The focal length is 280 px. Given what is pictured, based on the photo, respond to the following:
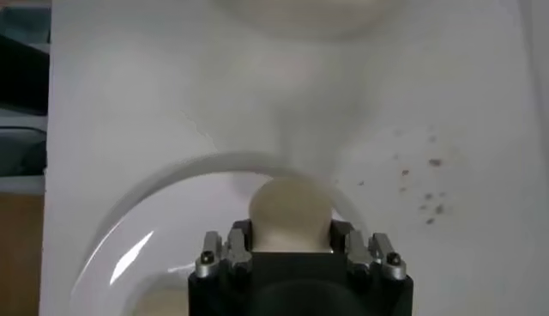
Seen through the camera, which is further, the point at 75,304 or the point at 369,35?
the point at 369,35

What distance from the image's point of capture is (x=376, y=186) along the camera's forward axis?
347mm

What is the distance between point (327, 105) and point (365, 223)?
15.3cm

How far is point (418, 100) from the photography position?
0.363m

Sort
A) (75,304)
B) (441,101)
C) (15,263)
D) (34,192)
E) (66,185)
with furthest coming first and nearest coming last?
1. (15,263)
2. (34,192)
3. (441,101)
4. (66,185)
5. (75,304)

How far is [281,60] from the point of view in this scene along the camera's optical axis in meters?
0.354

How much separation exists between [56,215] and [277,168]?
25.4 centimetres

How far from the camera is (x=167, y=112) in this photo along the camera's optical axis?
33.5 cm

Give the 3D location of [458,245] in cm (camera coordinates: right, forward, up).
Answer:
(22.5, 34.7, -10.7)

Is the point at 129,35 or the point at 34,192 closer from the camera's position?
the point at 129,35

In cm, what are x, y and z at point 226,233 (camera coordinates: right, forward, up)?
(-5.8, 32.1, -8.5)

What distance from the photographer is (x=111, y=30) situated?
340mm

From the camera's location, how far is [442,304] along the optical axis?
33.8 cm

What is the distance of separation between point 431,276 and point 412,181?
0.118 metres

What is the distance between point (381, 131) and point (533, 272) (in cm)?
25.4

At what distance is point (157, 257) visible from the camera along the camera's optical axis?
1.009 feet

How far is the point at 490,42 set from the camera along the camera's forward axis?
0.379 meters

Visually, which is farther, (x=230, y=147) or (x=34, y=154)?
(x=34, y=154)

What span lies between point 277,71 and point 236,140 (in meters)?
0.101

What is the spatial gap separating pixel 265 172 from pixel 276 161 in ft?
0.063

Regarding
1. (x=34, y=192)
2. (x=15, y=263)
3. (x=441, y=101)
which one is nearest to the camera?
(x=441, y=101)

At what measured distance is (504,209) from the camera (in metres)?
0.353

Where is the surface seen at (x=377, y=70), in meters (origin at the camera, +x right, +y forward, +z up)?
(0.130, 0.363, 0.114)
